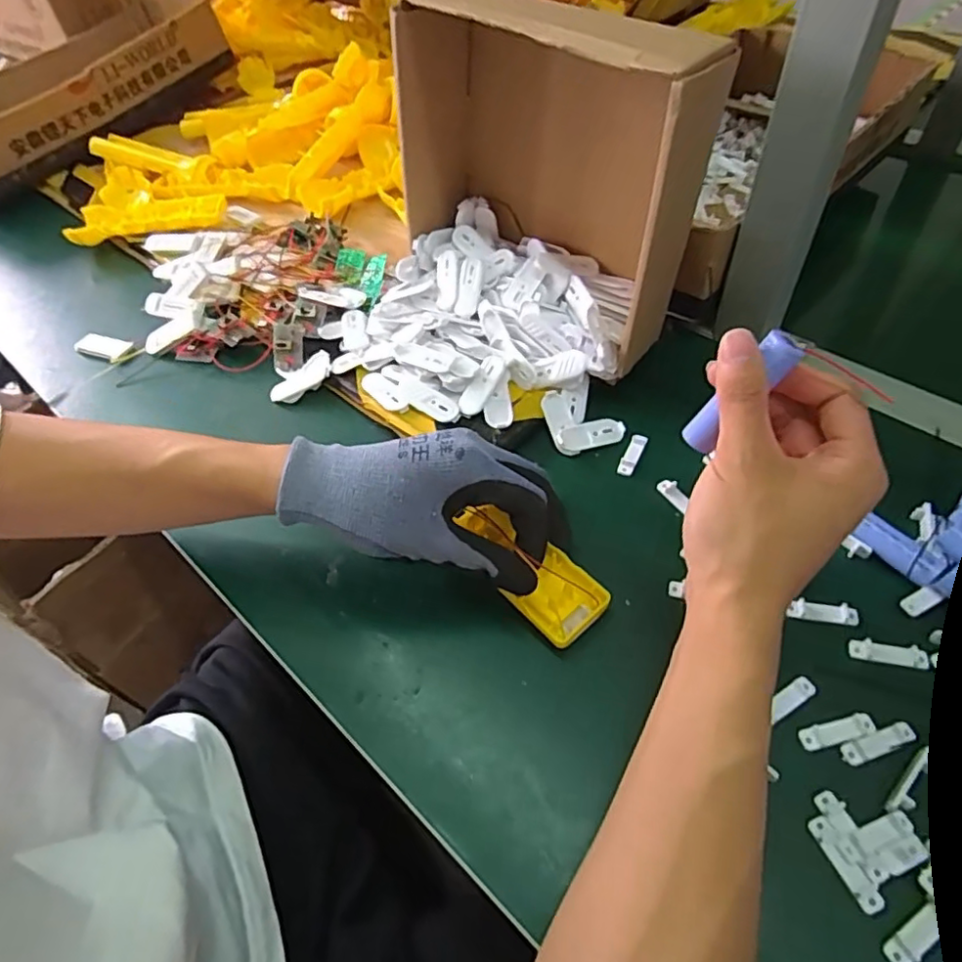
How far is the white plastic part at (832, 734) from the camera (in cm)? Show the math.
Endpoints: (800, 742), (873, 722)
Real size ≈ 3.7 cm
Size in the image = √((873 - 800)² + (742 - 722)²) = 76 px
Focal length ≈ 610 px
Depth = focal length · real size / size in the image = 610 · 3.7 / 76 = 29.7 cm
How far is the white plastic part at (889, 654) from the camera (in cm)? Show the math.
Endpoints: (847, 647), (929, 659)
Real size ≈ 4.3 cm
Size in the image = √((929 - 847)² + (659 - 647)²) = 83 px
Depth = focal length · real size / size in the image = 610 · 4.3 / 83 = 31.6 cm
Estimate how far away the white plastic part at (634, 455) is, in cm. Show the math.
Endpoints: (642, 435), (621, 476)
Real size ≈ 3.1 cm
Size in the image = √((642 - 621)² + (476 - 435)²) = 46 px
Depth = focal length · real size / size in the image = 610 · 3.1 / 46 = 41.1 cm
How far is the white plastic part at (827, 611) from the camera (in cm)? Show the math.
Endpoints: (788, 608), (859, 617)
Real size ≈ 3.9 cm
Size in the image = √((859 - 788)² + (617 - 608)²) = 72 px
Depth = focal length · real size / size in the image = 610 · 3.9 / 72 = 33.0 cm
